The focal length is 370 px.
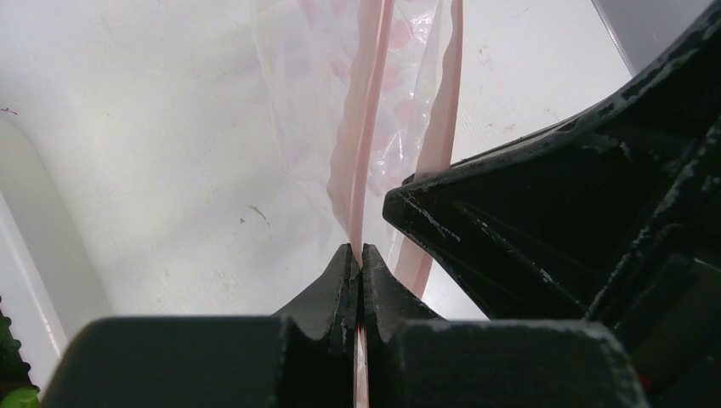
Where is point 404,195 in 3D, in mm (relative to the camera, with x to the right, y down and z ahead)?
(14, -4, 132)

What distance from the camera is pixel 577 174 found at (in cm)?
8.8

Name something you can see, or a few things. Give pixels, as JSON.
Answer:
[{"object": "zipper", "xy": [375, 102]}]

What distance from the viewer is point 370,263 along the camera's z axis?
117 millimetres

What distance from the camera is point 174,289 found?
0.323 meters

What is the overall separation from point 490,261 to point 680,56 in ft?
0.218

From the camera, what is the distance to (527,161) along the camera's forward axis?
0.316 feet

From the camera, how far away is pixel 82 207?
1.020 ft

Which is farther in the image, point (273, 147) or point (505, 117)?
point (505, 117)

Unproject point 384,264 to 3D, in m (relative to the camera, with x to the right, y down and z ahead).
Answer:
(0.007, 0.018, 0.118)

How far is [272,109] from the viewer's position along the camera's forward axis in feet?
1.175

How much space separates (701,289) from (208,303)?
0.337m

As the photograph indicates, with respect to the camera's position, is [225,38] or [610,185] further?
[225,38]

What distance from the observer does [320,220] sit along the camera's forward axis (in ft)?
1.182

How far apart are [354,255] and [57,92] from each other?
1.110 ft

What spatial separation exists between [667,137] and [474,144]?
1.075 ft

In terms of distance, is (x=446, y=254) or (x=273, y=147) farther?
(x=273, y=147)

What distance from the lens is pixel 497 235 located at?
0.109 meters
